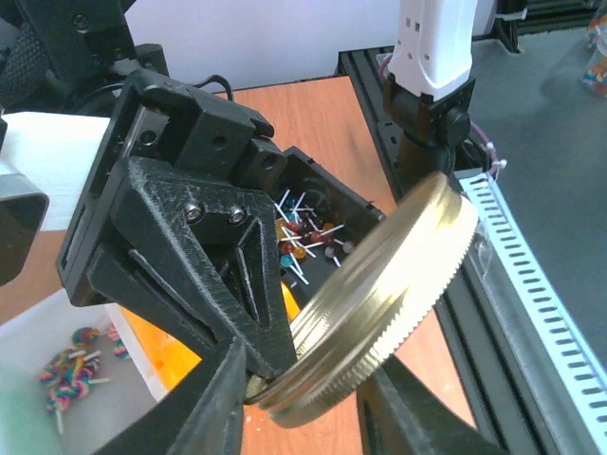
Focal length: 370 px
Quick one: the point at (561,326) or the point at (313,149), which is farther out from the camera?
Answer:
the point at (313,149)
Identify the one closer to the camera: the point at (193,350) or the point at (361,191).
Answer:
the point at (193,350)
Which of the point at (450,300) or the point at (263,326) is the shorter distance from the camera?
Answer:
the point at (263,326)
Report the depth value at the point at (512,211).
Answer:
approximately 449 millimetres
